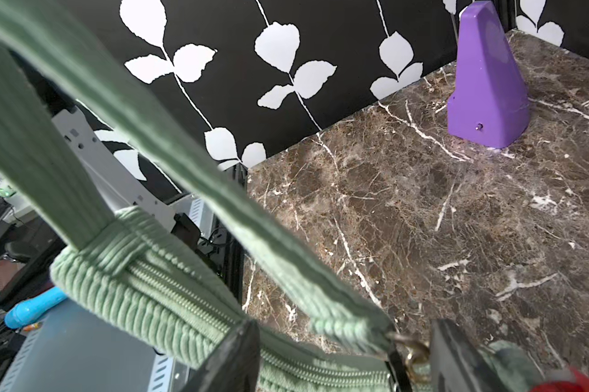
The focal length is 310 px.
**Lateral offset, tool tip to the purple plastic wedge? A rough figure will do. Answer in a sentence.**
Relative to the jaws, the side-to-side position of the purple plastic wedge is 207 mm right.

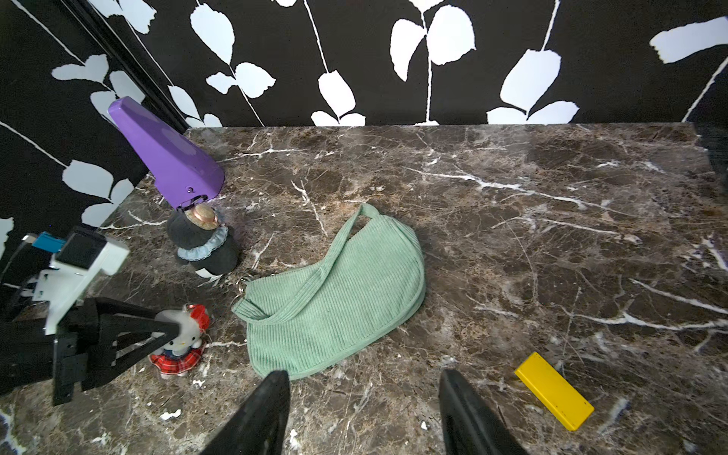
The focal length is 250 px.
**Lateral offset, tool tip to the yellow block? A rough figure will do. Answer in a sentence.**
Relative to the jaws, the side-to-side position of the yellow block is 186 mm right.

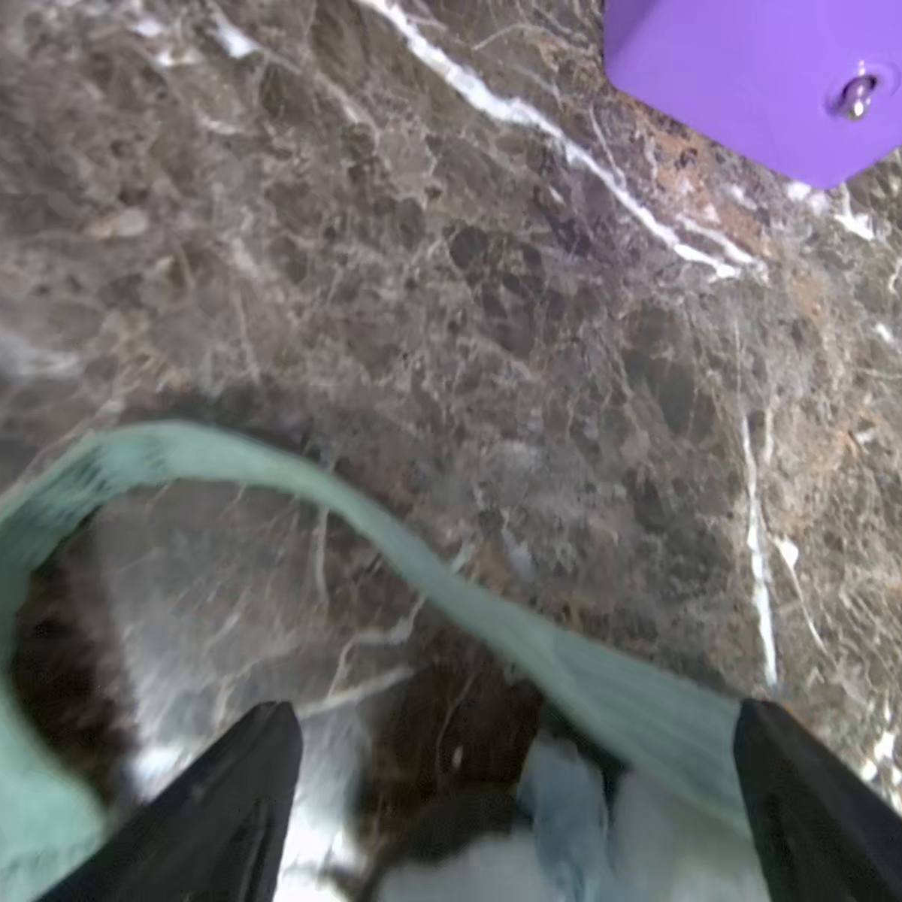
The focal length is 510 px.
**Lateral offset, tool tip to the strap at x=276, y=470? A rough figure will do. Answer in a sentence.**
Relative to the jaws, the side-to-side position of the strap at x=276, y=470 is 58 mm left.

